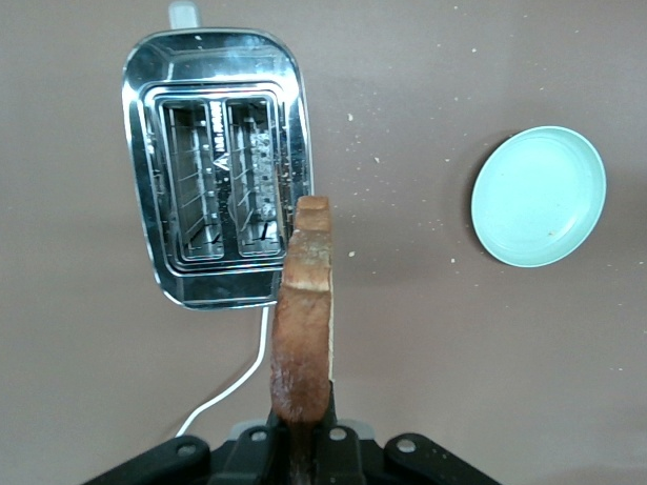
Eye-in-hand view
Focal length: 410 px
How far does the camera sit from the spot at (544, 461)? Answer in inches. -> 28.1
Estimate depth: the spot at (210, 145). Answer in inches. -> 13.8
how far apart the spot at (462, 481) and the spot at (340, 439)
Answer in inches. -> 1.4
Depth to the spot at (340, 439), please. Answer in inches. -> 4.5
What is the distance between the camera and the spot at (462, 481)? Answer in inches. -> 3.7
